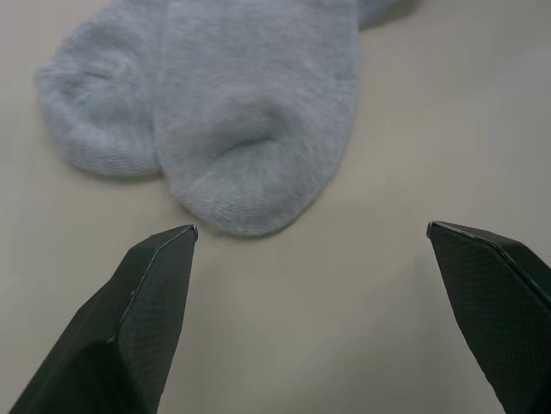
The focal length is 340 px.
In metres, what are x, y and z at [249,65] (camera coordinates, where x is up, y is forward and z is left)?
(0.053, 0.128, 0.010)

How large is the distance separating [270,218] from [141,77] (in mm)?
80

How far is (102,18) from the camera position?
15.0 centimetres

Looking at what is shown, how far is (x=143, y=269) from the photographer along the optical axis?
0.066 m

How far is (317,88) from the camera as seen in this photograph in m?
0.127

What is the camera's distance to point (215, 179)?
12.3 centimetres

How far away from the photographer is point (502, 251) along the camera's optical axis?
0.070 meters

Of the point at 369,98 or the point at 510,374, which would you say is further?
the point at 369,98

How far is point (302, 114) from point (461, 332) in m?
0.085

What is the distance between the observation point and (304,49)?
130 millimetres

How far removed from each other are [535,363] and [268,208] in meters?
0.083

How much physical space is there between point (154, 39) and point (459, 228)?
0.447 ft

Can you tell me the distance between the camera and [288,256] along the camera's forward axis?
0.389 feet

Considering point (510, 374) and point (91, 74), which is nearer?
point (510, 374)

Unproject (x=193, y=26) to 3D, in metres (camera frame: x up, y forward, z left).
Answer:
(0.074, 0.139, 0.034)

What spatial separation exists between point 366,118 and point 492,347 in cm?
8.5

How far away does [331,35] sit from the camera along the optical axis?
0.133 metres

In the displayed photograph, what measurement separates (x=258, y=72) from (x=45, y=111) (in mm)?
93

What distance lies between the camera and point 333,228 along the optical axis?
0.391 feet

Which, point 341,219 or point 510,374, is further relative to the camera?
point 341,219

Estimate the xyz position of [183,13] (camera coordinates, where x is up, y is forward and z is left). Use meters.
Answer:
(0.082, 0.142, 0.039)
